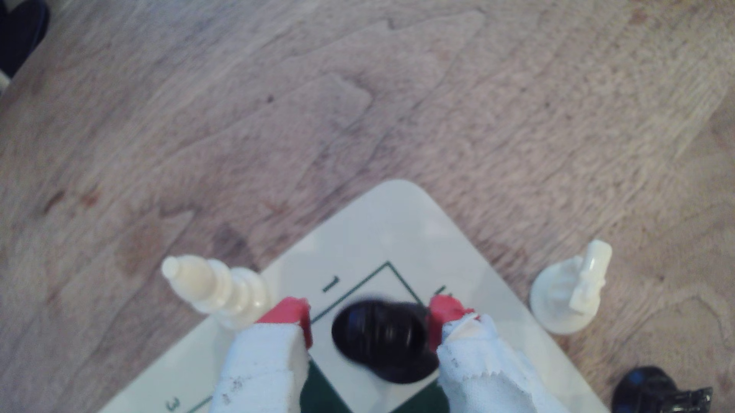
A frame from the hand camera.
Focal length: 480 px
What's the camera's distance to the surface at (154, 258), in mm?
162
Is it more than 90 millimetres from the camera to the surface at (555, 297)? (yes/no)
yes
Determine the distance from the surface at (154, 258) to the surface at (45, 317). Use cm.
8.3
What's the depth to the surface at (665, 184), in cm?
13.9
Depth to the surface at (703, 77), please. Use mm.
148
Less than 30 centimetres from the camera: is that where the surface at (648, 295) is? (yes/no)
yes
